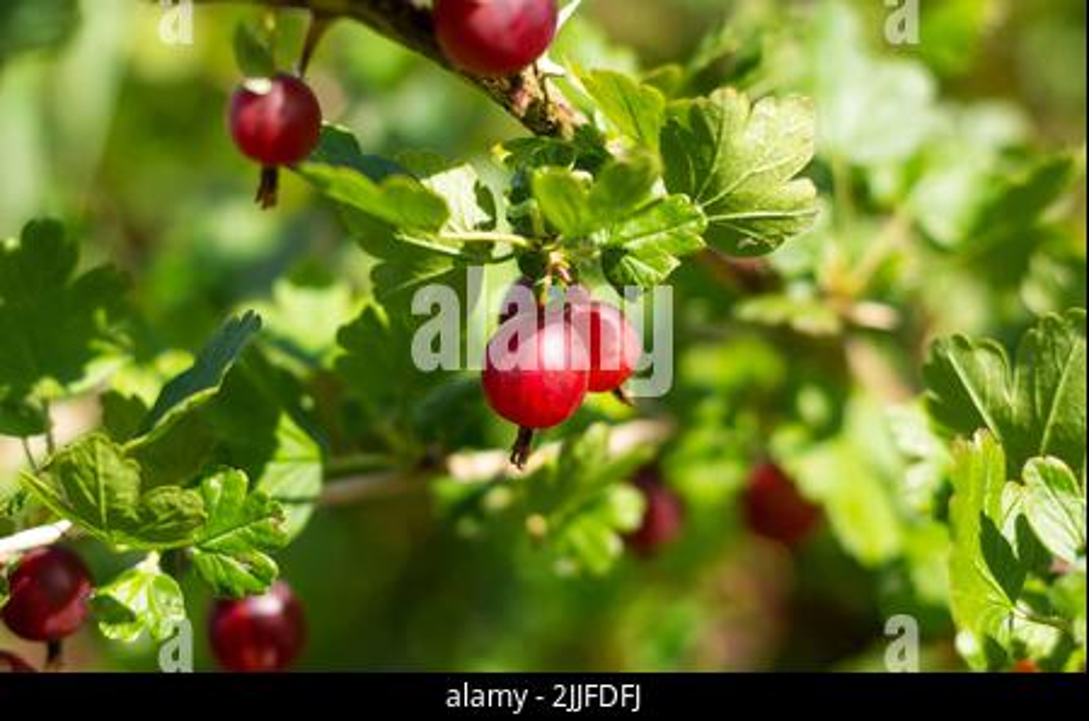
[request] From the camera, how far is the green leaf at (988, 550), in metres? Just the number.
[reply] 0.334
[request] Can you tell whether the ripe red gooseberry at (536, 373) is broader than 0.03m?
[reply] nope
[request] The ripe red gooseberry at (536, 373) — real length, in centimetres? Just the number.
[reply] 2.1
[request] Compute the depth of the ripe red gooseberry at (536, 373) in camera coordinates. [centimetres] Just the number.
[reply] 31.4
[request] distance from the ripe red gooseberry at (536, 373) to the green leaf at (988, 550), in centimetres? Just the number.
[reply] 7.1
